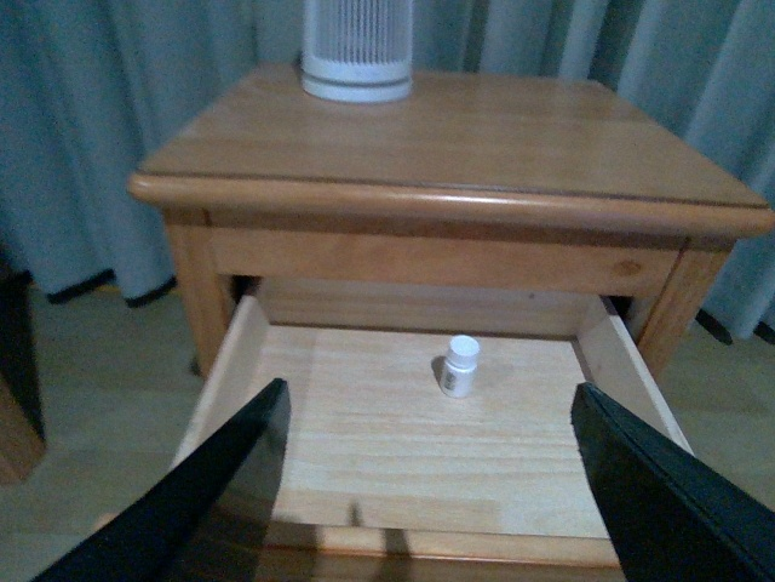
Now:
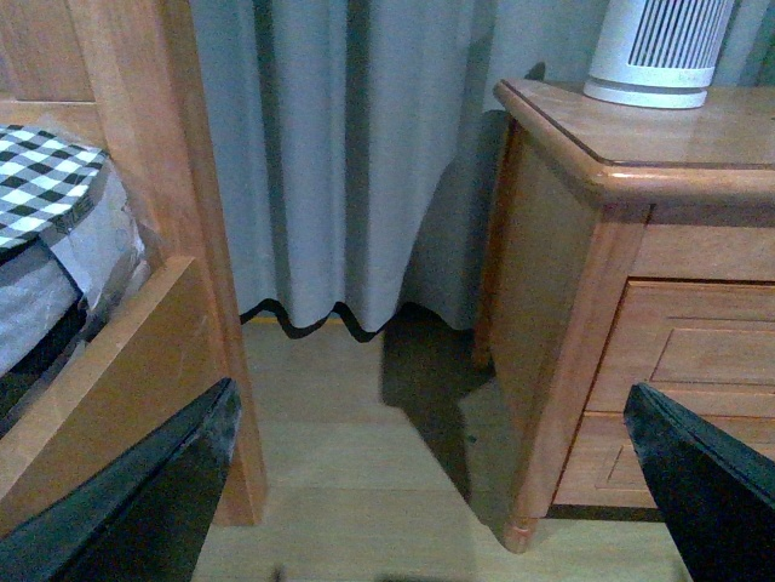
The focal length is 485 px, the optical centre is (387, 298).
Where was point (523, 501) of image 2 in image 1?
hidden
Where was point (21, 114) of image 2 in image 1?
out of view
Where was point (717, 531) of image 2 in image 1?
on the gripper
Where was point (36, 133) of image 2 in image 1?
out of view
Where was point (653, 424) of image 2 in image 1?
on the gripper
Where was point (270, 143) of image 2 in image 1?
hidden
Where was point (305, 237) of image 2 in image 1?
hidden
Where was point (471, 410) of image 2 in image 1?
hidden
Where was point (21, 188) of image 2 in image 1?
out of view
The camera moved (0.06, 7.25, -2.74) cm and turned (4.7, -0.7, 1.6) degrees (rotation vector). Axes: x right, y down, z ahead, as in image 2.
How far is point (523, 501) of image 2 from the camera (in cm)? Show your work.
In image 1: hidden, so can't triangulate
Estimated depth ≈ 53.7 cm
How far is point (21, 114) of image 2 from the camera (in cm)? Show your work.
In image 1: out of view, so can't triangulate
Estimated depth ≈ 35.8 cm
